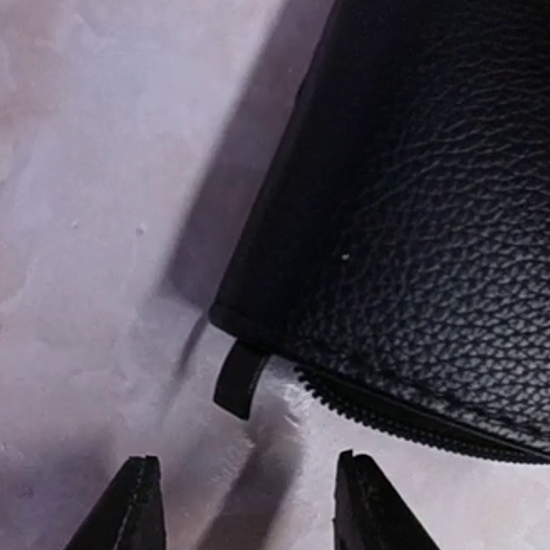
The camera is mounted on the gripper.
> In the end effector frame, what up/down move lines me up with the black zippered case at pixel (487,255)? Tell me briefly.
Jog 4 cm up.
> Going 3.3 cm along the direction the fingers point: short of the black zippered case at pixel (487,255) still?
no
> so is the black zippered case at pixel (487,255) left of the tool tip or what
no
